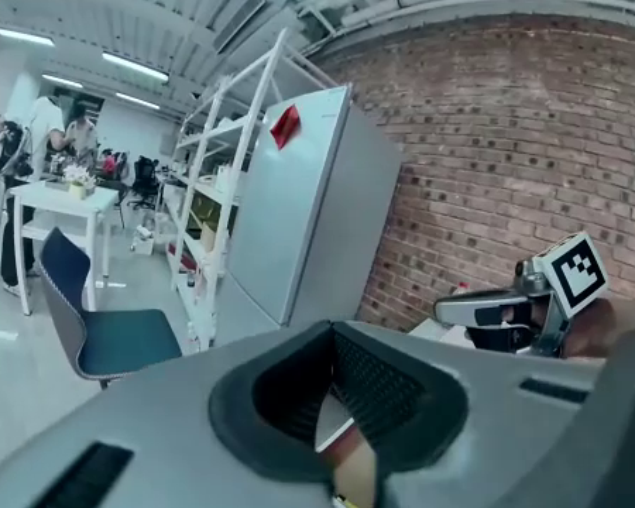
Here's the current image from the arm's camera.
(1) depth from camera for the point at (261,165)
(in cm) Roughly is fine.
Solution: 85 centimeters.
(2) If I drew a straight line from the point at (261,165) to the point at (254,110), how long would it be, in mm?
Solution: 312 millimeters.
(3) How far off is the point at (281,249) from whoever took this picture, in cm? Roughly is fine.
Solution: 74 centimeters.
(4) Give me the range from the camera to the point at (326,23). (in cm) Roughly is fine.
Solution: 100 centimeters.
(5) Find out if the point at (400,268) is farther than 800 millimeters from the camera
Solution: Yes.
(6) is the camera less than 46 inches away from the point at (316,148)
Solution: Yes.
